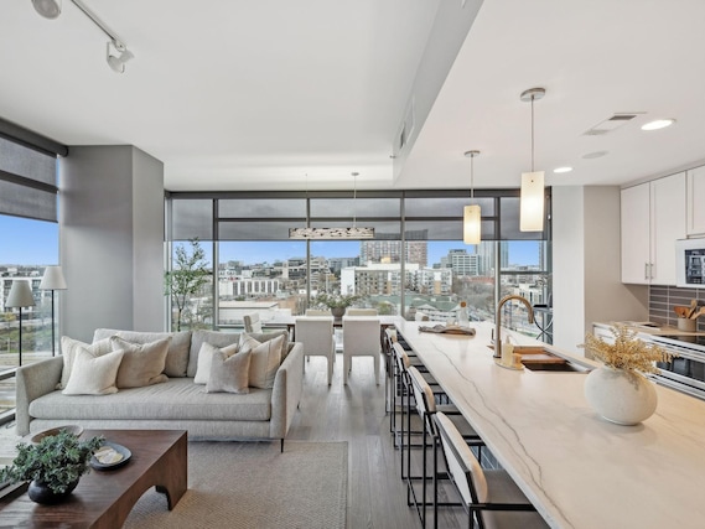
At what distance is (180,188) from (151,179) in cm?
191

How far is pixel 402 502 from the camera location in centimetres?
239

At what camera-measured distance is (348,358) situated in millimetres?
4910

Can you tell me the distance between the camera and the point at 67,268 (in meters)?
4.31

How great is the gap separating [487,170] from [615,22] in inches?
98.8

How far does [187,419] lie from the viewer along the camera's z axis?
9.95 ft

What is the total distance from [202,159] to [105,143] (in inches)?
41.2

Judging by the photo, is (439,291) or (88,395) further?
(439,291)

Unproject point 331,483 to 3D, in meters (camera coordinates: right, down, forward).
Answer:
(-0.14, 1.45, 2.58)

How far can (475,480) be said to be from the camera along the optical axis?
1.26 m

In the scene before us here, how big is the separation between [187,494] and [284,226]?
479 cm

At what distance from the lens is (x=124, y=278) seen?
4.28 meters

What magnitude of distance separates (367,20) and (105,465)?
109 inches

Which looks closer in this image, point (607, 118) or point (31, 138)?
point (607, 118)

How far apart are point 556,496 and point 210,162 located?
16.7ft

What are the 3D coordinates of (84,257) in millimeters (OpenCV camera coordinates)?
(-2978, -83, 4288)

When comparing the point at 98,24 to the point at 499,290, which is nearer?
the point at 98,24

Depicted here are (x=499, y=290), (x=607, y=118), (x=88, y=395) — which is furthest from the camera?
(x=499, y=290)

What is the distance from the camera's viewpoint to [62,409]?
3004 millimetres

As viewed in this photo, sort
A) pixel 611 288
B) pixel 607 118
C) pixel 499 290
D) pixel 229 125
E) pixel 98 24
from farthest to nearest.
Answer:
pixel 499 290 → pixel 611 288 → pixel 229 125 → pixel 607 118 → pixel 98 24

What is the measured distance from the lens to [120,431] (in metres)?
2.51

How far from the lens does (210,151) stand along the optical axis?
4.61 metres

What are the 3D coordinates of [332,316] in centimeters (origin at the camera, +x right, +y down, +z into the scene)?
(-28, 72, 542)
